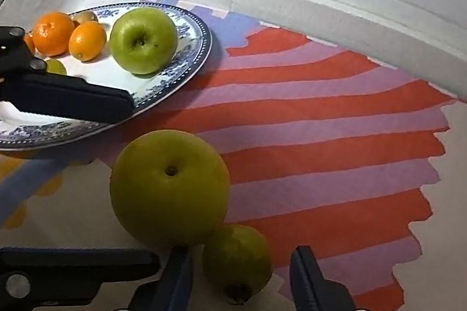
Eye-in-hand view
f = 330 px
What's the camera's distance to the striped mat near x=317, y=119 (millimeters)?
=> 203 mm
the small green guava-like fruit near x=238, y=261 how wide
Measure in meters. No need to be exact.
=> 0.03 m
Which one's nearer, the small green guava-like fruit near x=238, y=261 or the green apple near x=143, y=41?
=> The small green guava-like fruit
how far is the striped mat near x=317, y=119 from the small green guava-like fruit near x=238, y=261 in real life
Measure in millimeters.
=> 119 mm
